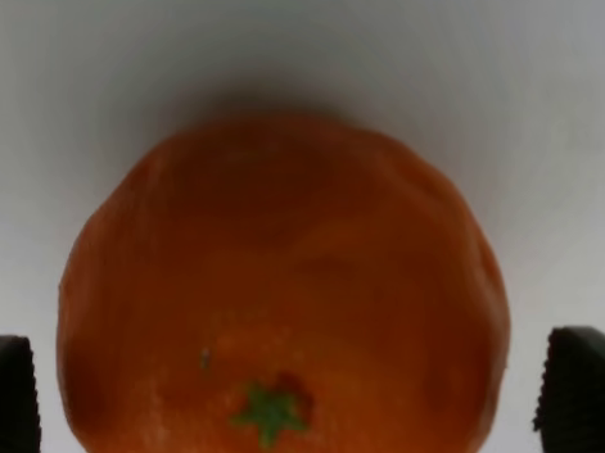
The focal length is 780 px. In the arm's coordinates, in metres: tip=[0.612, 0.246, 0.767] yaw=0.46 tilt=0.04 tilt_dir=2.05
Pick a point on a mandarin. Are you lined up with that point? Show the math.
Mandarin: at (284, 297)
Spot straight below the gripper: (284, 358)
Gap right in the image ~ -0.001 m
Gap up in the image ~ 0.018 m
Image right, in the arm's axes = (cos(yaw), sin(yaw)) = (cos(0.46), sin(0.46)) = (0.896, 0.444)
Image up, in the arm's axes = (-sin(yaw), cos(yaw)) = (-0.444, 0.896)
Move = gap right * image right + gap up * image up = -0.001 * (0.896, 0.444) + 0.018 * (-0.444, 0.896) = (-0.009, 0.016) m
Target = tip + move = (0.612, 0.246) + (-0.009, 0.016) = (0.603, 0.262) m
Length of the move = sqrt((-0.009)**2 + 0.016**2) = 0.018 m
Lined up (within 0.02 m)? 0.018 < 0.02, so yes
